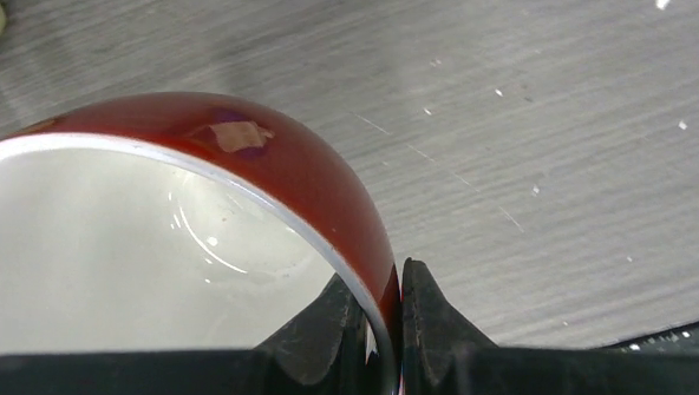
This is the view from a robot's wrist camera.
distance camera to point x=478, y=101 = 24.0 cm
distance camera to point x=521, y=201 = 26.1 cm
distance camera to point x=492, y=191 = 25.9 cm
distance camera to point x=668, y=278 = 27.8 cm
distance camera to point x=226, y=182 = 9.6 cm
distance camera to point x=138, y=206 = 16.8 cm
